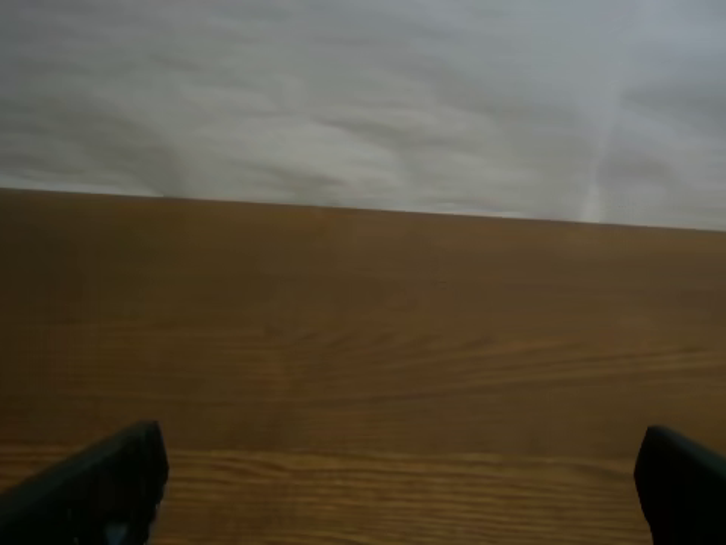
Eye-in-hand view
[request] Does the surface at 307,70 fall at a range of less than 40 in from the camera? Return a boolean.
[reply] true
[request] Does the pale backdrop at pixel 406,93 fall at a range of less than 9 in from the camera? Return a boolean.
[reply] false
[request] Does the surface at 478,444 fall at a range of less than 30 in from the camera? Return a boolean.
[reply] true
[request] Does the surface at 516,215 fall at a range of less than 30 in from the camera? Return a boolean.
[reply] true
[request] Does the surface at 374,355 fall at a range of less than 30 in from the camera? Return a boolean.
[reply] true
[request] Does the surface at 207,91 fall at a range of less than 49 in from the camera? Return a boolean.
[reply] true
